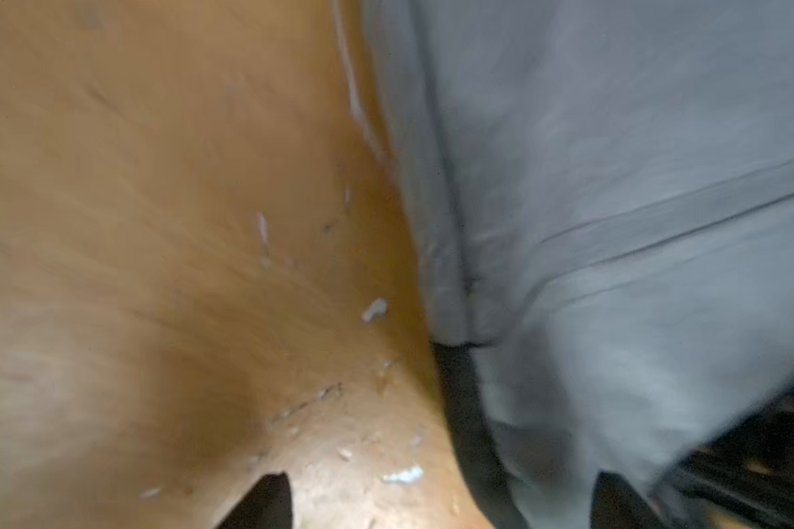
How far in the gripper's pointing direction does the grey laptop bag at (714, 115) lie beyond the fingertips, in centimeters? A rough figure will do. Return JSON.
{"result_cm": 6}
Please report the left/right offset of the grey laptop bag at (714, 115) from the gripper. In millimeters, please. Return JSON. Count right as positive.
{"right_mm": 80}
